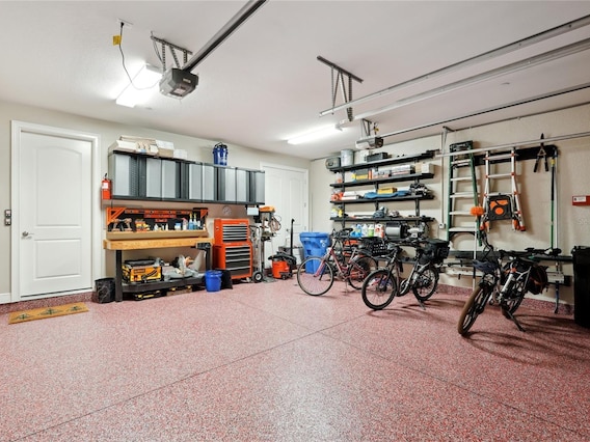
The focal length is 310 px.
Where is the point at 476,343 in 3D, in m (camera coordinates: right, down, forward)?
(1.73, 1.18, 3.04)

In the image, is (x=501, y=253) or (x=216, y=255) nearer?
(x=501, y=253)

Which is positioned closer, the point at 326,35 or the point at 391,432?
the point at 391,432

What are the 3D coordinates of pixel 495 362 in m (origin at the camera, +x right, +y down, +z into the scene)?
(1.66, 1.18, 2.65)

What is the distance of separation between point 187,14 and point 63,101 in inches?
105

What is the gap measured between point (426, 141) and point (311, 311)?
12.6 ft

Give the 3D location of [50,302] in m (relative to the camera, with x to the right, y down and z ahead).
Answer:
(-3.41, 1.13, 4.15)

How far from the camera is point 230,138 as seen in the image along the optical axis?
5825mm

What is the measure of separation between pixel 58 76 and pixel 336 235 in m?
4.38

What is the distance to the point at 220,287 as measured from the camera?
535 cm

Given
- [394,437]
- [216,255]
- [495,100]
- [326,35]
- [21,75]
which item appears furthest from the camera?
[216,255]

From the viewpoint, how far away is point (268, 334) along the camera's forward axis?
319cm

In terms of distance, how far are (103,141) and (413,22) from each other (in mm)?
4492

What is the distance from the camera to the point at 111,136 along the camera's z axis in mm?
4772

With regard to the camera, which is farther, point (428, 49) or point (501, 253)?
point (501, 253)

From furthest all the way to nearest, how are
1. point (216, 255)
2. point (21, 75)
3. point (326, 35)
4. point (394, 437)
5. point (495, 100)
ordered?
point (216, 255) → point (495, 100) → point (21, 75) → point (326, 35) → point (394, 437)

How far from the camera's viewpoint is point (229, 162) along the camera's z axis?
6.20 meters

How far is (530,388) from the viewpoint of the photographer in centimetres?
225

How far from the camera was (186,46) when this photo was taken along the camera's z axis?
110 inches

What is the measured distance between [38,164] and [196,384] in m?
3.99

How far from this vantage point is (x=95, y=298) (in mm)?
4475

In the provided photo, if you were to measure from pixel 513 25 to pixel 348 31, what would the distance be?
1.31 m

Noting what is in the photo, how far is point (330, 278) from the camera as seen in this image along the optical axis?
4917 millimetres
